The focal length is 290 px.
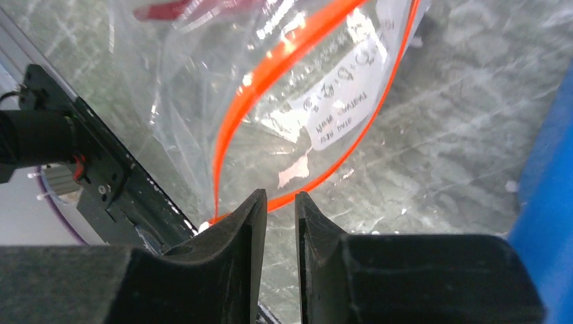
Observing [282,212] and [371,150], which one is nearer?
[371,150]

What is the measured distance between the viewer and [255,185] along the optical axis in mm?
265

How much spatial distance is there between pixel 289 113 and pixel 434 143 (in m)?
0.111

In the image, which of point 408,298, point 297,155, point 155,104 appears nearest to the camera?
point 408,298

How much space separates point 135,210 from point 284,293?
19.3cm

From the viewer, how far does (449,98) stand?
191 mm

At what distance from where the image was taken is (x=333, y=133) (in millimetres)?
227

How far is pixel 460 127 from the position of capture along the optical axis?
19.2 centimetres

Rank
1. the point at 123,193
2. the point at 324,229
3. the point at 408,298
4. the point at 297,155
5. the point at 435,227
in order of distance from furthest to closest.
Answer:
the point at 123,193, the point at 297,155, the point at 435,227, the point at 324,229, the point at 408,298

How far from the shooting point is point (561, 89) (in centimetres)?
16.7

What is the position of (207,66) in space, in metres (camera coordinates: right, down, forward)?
(-0.077, -0.085, 0.264)

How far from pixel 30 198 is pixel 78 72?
0.209 metres

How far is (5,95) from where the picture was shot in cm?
36.0

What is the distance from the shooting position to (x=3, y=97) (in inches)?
14.14

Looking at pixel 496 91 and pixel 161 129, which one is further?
pixel 161 129

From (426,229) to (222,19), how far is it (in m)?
0.233

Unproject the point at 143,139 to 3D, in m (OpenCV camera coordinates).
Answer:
(-0.159, -0.023, 0.313)

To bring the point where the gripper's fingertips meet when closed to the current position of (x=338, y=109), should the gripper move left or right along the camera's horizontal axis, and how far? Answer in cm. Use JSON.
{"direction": "right", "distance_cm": 4.1}

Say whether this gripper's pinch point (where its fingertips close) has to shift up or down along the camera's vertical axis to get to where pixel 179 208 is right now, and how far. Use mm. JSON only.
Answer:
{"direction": "down", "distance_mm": 32}

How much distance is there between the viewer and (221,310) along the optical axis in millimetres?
62

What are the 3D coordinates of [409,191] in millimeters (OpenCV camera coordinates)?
(85, 22, 212)

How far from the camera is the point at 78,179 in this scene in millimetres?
353

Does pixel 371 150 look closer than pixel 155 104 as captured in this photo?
Yes

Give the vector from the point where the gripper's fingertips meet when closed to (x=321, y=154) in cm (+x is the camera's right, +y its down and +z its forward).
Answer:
(2.9, -2.4, 8.5)

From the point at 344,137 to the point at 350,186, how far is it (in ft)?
0.127

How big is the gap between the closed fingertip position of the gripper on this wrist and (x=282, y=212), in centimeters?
11.1

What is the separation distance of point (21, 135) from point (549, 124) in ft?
1.429
